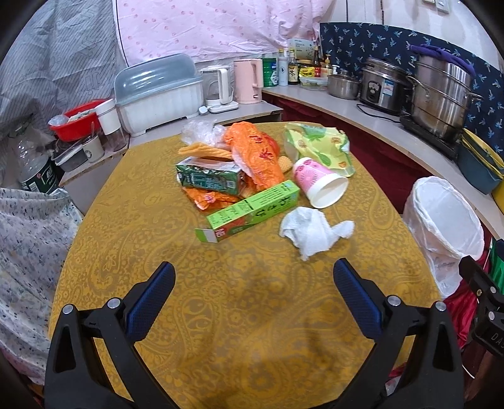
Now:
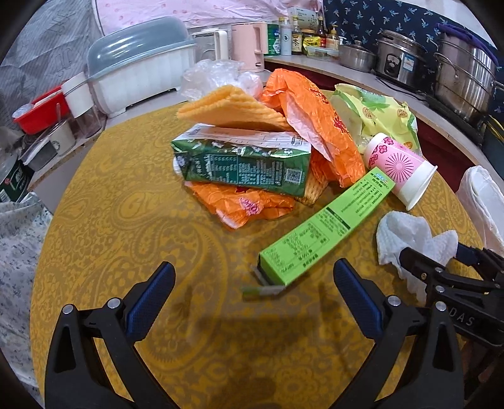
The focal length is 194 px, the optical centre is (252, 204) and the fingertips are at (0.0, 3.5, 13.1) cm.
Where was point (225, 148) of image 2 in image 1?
[200, 170]
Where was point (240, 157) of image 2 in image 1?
[206, 174]
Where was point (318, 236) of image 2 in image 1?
[235, 211]
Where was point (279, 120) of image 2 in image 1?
[228, 155]
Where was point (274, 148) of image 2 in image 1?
[222, 170]
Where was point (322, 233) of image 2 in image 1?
[237, 210]
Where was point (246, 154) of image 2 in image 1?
[209, 173]
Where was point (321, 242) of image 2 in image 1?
[235, 214]
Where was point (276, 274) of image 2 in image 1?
[211, 225]
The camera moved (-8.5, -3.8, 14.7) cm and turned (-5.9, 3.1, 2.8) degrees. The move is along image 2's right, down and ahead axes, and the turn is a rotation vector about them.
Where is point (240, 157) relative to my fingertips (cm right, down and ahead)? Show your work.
Match in image 1: (206, 174)
Lens distortion: too large to triangulate
Estimated depth ≈ 14.7 cm
Right of the camera = (x − centre x) × depth ÷ focal length = (240 − 252) × 14.7 ÷ 194 = -0.9 cm
Down from the camera = (y − centre y) × depth ÷ focal length = (157 − 204) × 14.7 ÷ 194 = -3.6 cm
From the fingertips = (right, down, depth) − fingertips = (-0.9, -3.6, 14.7) − (0.0, 3.5, 13.1) = (-0.9, -7.1, 1.6) cm
Between the fingers? no
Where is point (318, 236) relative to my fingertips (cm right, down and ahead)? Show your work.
Match in image 1: (235, 211)
Lens distortion: small
With the camera's turn undone = (235, 211) rotated by (5.9, -3.1, -2.8) degrees = (224, 192)
Parallax in x = 224 − 318 = -94 px
Pixels from centre = 224 − 252 = -28 px
Depth = (focal length × move right − pixels from centre × move ahead) ÷ parallax = (194 × (-8.5) − (-28) × 14.7) ÷ (-94) = (-1649 − (-411.6)) ÷ (-94) = -1237.4 ÷ (-94) = 13.2 cm
Right of the camera ≈ 4.7 cm
Down from the camera ≈ 2.3 cm
From the fingertips = (right, down, depth) − fingertips = (4.7, 2.3, 13.2) − (0.0, 3.5, 13.1) = (4.7, -1.2, 0.1) cm
Between the fingers? maybe
